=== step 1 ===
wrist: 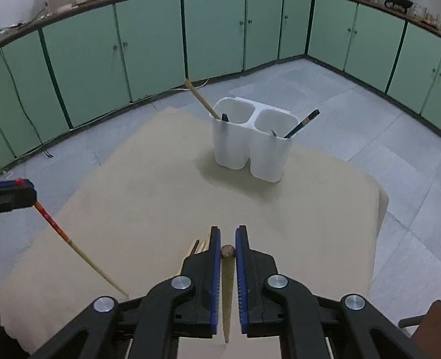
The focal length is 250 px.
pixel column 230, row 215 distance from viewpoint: 43.3 cm.
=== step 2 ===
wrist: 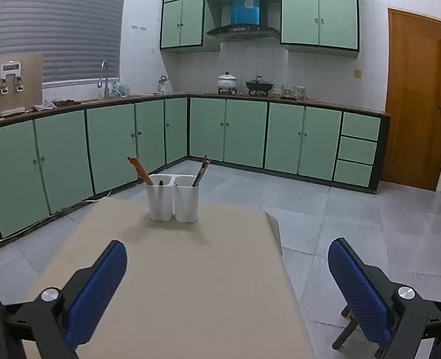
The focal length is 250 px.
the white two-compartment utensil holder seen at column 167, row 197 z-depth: 69.1 cm.
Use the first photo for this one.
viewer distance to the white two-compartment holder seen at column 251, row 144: 43.0 cm.
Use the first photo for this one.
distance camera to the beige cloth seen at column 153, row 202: 45.3 cm.
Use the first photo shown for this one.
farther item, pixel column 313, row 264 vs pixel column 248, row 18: Pixel column 248, row 18.
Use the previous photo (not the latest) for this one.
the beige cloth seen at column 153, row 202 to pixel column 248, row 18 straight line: 172.0 cm.
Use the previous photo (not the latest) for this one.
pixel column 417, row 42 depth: 125.1 cm.
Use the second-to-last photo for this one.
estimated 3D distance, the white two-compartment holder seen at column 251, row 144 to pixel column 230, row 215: 12.8 cm.
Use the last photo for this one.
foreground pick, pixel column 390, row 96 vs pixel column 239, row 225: Pixel column 239, row 225.
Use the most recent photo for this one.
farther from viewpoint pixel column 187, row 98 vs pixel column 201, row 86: Pixel column 201, row 86.
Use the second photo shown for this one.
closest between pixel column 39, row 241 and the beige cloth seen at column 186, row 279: The beige cloth seen at column 186, row 279.
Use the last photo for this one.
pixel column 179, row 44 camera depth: 270.1 cm.
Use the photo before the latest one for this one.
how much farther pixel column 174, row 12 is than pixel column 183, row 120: 66.8 cm.
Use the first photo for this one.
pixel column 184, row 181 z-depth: 48.6 cm.
